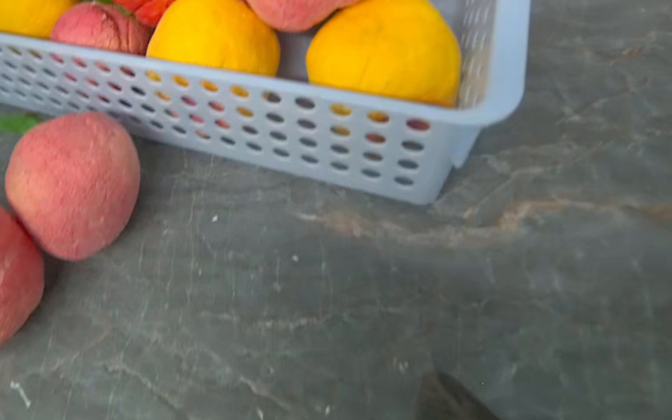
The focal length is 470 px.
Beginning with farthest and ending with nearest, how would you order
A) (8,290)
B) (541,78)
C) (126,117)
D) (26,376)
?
(541,78) > (126,117) > (26,376) > (8,290)

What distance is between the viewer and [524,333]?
0.237 metres

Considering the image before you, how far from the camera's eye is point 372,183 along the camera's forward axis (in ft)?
0.805

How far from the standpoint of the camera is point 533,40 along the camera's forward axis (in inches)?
11.97

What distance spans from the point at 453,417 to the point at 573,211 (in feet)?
0.613

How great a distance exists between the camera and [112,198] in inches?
8.31

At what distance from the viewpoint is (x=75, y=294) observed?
0.232 meters

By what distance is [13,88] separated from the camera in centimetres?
25.3

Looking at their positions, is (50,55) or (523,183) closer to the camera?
(50,55)

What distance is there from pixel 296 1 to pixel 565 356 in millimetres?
176

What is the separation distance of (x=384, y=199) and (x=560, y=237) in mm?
76

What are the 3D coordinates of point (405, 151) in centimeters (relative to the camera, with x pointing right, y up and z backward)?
(2.7, 2.4, -21.3)

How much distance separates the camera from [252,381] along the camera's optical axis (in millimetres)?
222

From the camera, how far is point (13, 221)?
19.9 centimetres

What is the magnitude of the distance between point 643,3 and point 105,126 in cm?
31.0

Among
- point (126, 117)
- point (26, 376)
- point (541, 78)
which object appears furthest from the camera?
point (541, 78)

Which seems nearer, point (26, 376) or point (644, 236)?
point (26, 376)

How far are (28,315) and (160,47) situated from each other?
0.139m

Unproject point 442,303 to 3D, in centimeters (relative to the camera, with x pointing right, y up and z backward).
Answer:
(4.3, -3.6, -24.0)

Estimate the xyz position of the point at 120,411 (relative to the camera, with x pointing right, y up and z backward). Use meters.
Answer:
(-0.098, -0.086, -0.213)

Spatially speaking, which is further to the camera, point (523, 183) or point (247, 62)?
point (523, 183)

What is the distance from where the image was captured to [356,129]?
0.679 ft

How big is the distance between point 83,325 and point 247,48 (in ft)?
0.508
